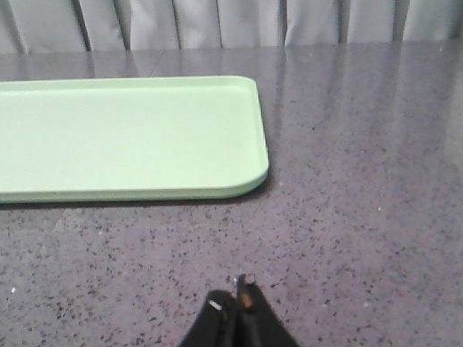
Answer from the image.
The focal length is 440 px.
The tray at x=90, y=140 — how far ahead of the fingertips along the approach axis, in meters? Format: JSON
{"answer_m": 0.282}

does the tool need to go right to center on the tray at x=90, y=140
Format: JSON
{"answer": false}

